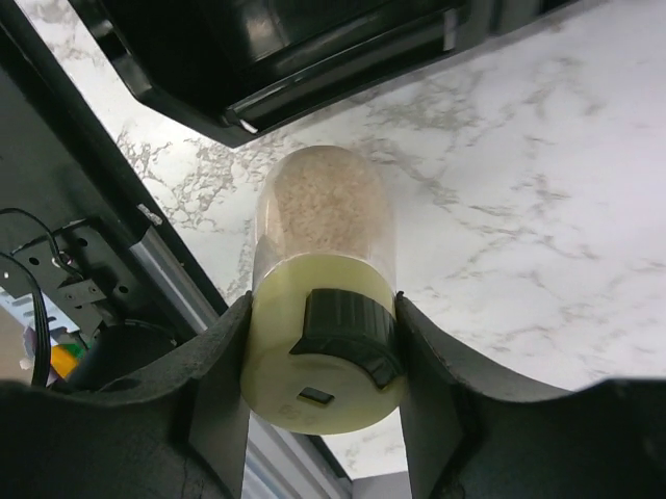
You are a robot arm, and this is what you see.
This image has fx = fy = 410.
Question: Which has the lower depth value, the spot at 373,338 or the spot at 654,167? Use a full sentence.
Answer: Of the spot at 373,338 and the spot at 654,167, the lower depth value goes to the spot at 373,338.

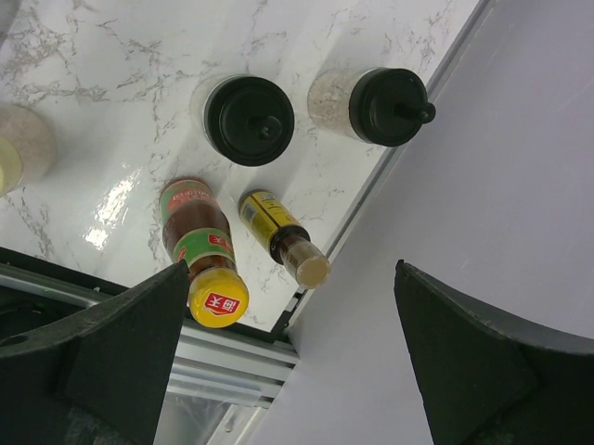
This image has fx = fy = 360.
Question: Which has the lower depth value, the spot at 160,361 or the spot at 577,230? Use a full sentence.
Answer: Of the spot at 160,361 and the spot at 577,230, the lower depth value goes to the spot at 160,361.

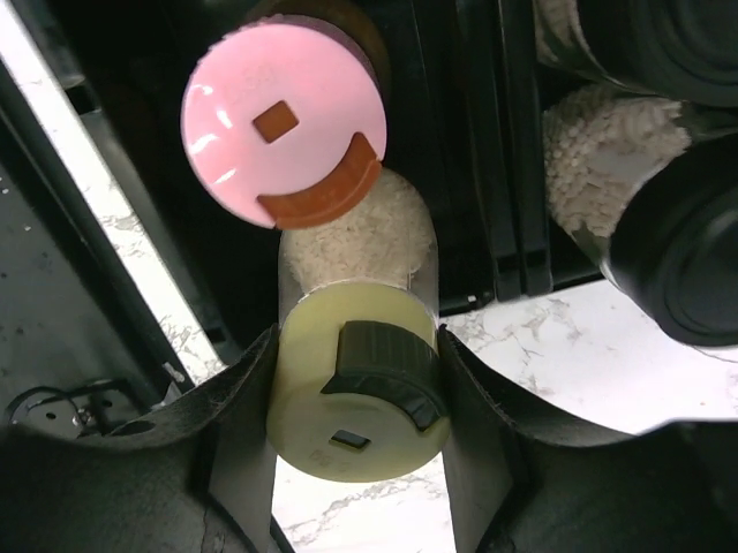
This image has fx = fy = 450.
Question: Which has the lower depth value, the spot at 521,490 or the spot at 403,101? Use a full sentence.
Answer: Of the spot at 521,490 and the spot at 403,101, the lower depth value goes to the spot at 521,490.

